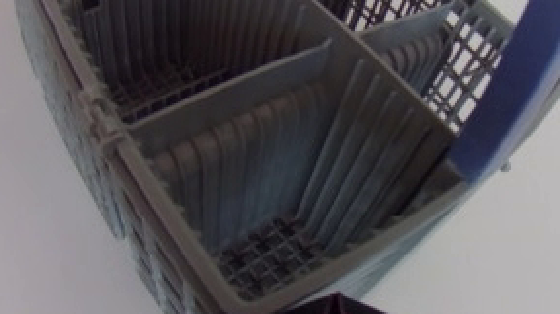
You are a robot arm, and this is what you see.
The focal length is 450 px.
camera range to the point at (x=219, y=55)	21.8 cm
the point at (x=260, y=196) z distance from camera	17.7 cm
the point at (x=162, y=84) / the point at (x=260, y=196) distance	10.5 cm
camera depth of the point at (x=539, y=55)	8.0 cm
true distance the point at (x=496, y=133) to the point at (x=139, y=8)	18.3 cm
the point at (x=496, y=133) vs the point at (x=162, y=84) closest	The point at (x=496, y=133)
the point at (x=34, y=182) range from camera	21.5 cm
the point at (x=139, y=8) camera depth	21.2 cm
